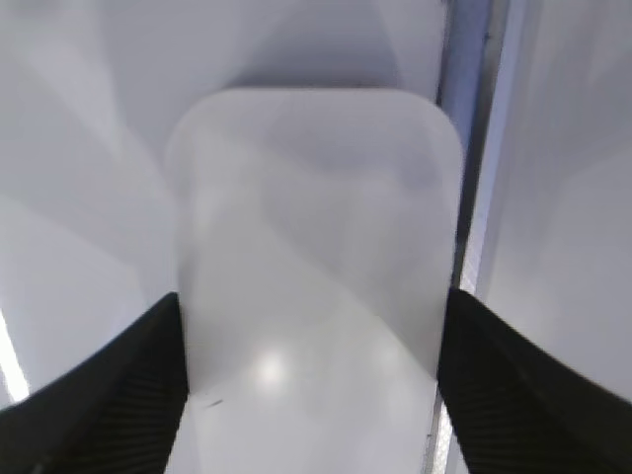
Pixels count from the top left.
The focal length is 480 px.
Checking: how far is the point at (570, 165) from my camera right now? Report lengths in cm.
15 cm.

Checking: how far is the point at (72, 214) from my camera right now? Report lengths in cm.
14 cm.

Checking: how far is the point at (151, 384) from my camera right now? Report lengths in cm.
9 cm.

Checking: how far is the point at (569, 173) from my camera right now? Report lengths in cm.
15 cm.

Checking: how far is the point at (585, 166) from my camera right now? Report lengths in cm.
15 cm.

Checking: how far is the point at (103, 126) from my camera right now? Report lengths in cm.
13 cm.

